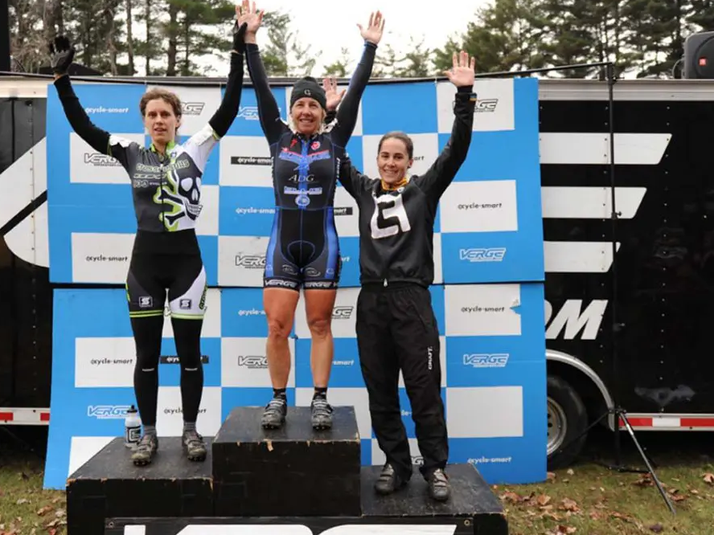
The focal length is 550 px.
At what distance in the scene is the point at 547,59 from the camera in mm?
22445

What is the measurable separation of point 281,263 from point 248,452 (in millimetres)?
1003

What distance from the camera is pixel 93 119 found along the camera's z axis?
4050mm

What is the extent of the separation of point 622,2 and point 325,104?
2271 cm

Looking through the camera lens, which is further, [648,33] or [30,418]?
[648,33]

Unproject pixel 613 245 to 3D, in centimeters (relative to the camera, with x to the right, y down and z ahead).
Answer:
(178, -15, 399)

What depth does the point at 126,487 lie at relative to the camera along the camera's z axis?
2.66 meters

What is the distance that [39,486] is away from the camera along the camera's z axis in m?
3.82

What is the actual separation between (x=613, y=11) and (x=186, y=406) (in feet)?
78.0

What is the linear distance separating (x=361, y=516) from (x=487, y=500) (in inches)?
26.6

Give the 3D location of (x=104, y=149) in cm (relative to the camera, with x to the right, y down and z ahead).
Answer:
(-144, -67, 304)

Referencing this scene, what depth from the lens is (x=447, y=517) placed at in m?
2.72

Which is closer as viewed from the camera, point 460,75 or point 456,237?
point 460,75

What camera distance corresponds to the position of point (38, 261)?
3926mm

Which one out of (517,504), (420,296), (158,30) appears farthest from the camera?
(158,30)

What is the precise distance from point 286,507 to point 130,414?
1063mm

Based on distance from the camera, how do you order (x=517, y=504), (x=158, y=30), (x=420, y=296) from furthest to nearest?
(x=158, y=30), (x=517, y=504), (x=420, y=296)

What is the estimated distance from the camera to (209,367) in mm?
4004

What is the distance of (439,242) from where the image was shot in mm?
4152

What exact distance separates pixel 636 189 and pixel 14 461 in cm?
522

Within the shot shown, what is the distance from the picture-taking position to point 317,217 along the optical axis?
304cm

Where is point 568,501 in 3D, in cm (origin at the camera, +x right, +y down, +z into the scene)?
(141, 158, 379)

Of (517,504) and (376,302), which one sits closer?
(376,302)
